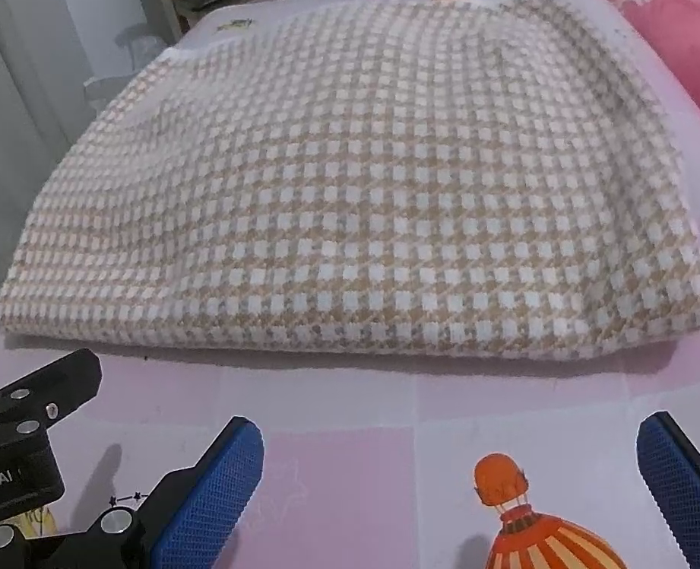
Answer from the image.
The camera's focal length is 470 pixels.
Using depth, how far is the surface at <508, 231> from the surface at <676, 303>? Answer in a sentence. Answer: They're about 7.6 cm apart.
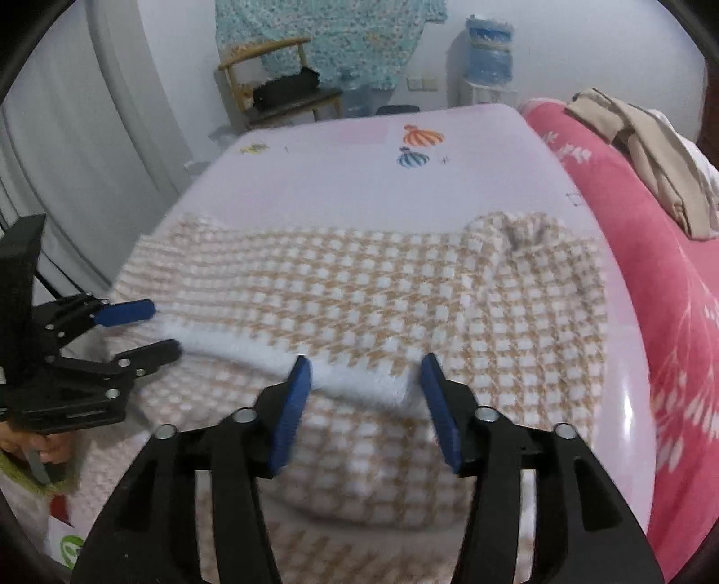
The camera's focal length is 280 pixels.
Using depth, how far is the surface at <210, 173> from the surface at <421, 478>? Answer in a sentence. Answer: They're about 49.2 cm apart.
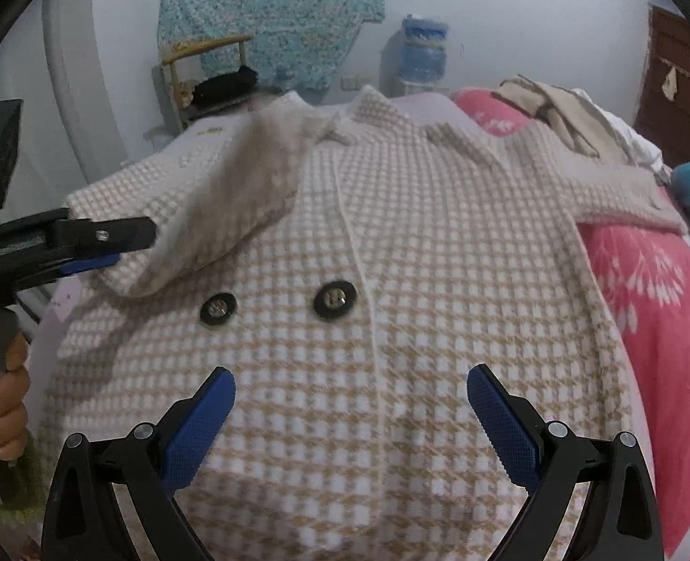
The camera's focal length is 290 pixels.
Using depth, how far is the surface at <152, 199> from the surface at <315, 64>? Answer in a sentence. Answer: They're about 151.4 cm apart.
